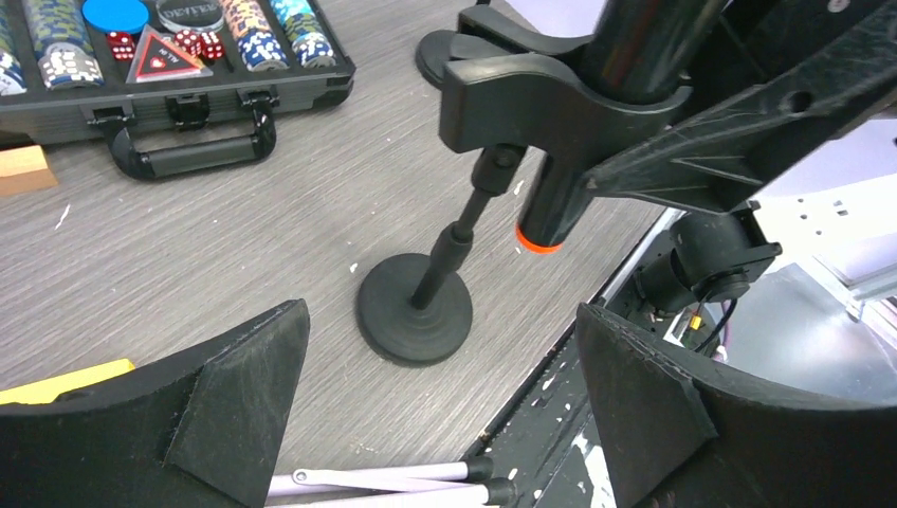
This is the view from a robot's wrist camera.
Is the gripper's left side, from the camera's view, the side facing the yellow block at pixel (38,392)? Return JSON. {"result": "yes"}
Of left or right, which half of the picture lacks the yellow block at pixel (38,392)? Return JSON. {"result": "right"}
